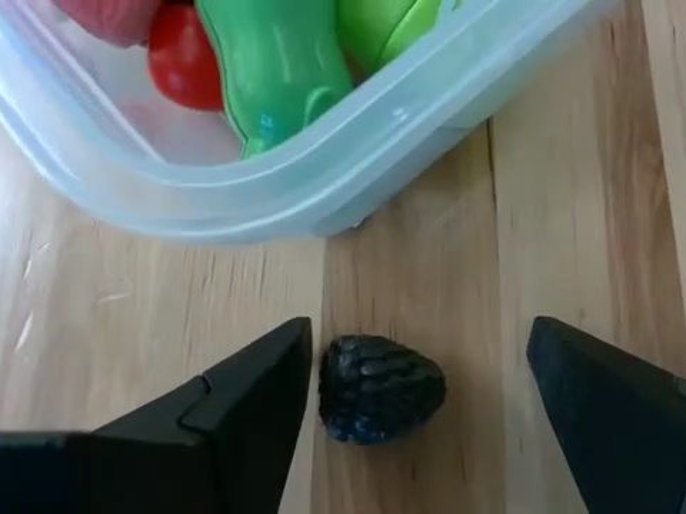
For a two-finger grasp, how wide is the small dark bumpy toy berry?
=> 0.026 m
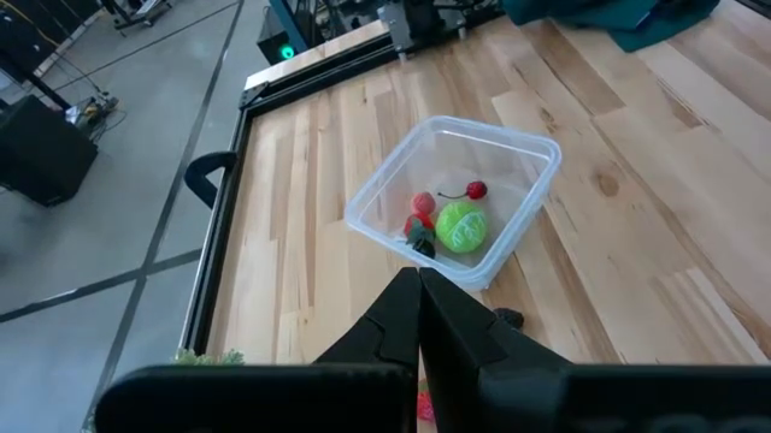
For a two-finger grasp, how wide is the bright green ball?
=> 0.048 m
